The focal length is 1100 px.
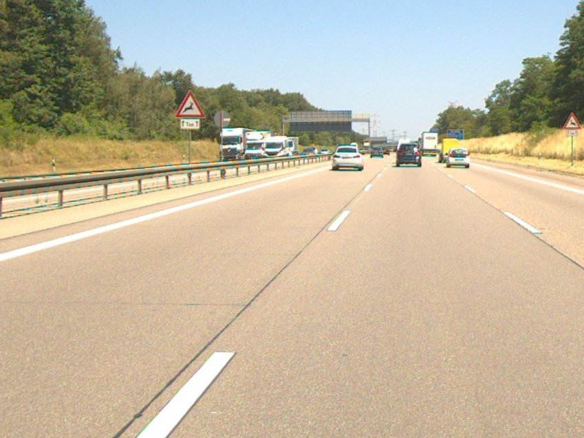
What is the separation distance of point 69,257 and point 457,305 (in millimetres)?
6396

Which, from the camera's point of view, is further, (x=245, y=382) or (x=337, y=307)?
(x=337, y=307)

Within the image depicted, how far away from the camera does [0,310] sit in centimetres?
1045

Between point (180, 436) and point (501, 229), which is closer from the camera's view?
point (180, 436)

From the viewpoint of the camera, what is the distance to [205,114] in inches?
1708

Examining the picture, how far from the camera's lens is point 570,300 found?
419 inches

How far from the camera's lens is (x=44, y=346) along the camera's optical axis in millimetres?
8522

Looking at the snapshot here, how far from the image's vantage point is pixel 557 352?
8.02m

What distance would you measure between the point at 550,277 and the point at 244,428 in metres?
7.40

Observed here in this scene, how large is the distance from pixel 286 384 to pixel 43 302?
4.32 m

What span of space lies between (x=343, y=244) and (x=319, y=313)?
23.1ft

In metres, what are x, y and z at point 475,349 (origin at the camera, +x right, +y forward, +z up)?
(1.38, 8.30, -0.94)

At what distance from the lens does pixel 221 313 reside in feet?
33.3

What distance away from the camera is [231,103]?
4338 cm

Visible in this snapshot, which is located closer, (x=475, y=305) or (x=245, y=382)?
(x=245, y=382)

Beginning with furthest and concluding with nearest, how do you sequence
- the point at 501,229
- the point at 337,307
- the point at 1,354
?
the point at 501,229 > the point at 337,307 > the point at 1,354

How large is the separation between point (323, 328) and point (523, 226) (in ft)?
39.9

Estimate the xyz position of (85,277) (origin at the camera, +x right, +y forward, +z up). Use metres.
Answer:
(-2.31, 12.98, -0.62)

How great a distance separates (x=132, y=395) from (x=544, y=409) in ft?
8.10

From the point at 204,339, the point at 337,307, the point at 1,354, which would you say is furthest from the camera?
the point at 337,307

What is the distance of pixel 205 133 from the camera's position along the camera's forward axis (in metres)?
43.4

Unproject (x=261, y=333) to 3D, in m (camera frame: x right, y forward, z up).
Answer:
(-0.24, 9.14, -0.88)

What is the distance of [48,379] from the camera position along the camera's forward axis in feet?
24.4
